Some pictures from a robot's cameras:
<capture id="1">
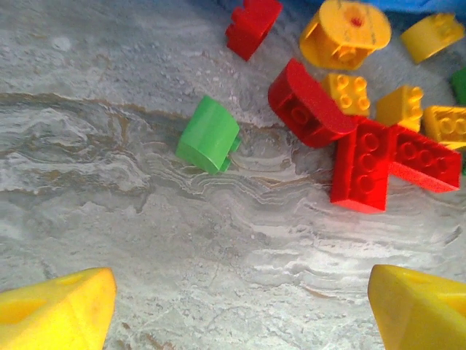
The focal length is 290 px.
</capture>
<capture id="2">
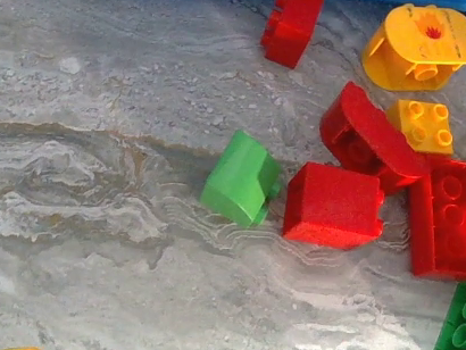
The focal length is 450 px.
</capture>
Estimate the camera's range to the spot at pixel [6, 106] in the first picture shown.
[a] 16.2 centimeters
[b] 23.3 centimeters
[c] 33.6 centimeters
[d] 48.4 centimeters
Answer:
a
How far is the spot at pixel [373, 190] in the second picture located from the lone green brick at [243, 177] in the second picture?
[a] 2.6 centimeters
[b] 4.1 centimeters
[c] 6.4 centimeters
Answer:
c
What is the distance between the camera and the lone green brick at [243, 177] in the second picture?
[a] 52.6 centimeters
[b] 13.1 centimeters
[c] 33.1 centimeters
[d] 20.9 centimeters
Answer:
d
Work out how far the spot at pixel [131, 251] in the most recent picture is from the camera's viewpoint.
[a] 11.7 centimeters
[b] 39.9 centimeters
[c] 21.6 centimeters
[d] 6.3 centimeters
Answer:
c
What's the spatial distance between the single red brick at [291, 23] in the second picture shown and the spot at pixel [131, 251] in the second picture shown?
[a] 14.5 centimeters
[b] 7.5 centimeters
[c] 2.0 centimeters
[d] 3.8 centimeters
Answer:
a
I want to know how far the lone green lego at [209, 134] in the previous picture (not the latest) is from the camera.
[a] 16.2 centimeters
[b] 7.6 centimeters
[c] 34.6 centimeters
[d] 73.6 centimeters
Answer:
a
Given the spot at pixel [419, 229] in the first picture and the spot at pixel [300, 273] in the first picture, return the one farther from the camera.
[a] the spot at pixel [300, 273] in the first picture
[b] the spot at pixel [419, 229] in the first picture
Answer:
b
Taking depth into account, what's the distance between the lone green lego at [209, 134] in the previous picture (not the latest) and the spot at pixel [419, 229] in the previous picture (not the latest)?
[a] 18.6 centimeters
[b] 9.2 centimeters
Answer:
a
